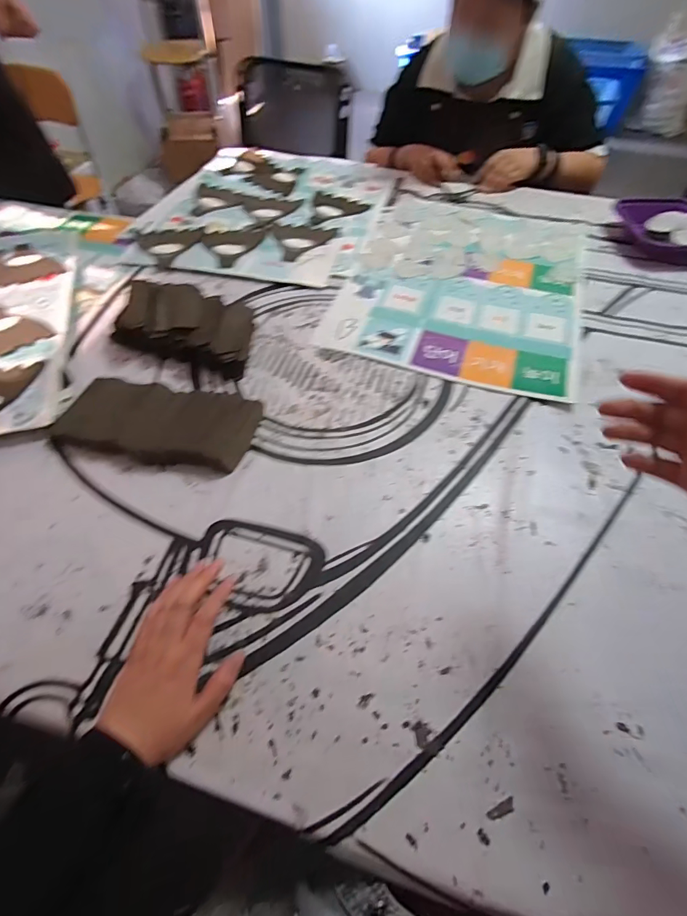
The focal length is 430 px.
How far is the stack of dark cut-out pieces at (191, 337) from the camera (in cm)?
62.3
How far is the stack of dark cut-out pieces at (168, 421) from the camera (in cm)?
53.5
